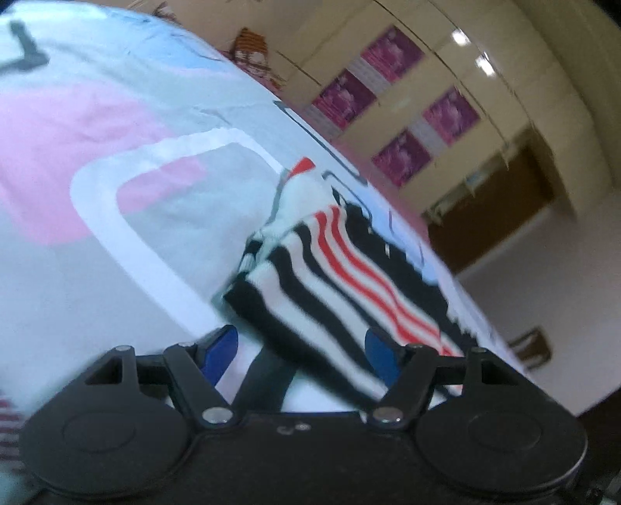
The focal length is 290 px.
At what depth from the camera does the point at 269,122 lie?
35.1 centimetres

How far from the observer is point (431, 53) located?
1662 millimetres

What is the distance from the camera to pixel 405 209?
188.4 centimetres

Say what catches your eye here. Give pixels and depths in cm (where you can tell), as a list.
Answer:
- patterned bedsheet (117, 194): 12.1 cm
- small striped garment (333, 272)

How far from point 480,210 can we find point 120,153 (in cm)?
299.6

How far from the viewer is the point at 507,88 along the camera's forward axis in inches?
61.87

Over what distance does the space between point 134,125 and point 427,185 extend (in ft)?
8.434

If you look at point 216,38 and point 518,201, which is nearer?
point 216,38

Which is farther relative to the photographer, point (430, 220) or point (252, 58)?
point (430, 220)

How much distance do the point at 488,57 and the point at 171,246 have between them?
2653mm

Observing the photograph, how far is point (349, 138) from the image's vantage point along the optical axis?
2.281m

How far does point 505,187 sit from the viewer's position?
220.3 centimetres

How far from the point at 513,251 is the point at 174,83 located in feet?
10.173

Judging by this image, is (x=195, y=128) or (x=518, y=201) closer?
(x=195, y=128)

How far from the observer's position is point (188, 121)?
0.213 meters

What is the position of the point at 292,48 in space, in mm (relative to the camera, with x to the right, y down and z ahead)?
(-52, -1726, 1886)

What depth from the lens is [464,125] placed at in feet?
6.304

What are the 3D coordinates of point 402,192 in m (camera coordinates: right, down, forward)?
(0.936, -0.596, 2.426)
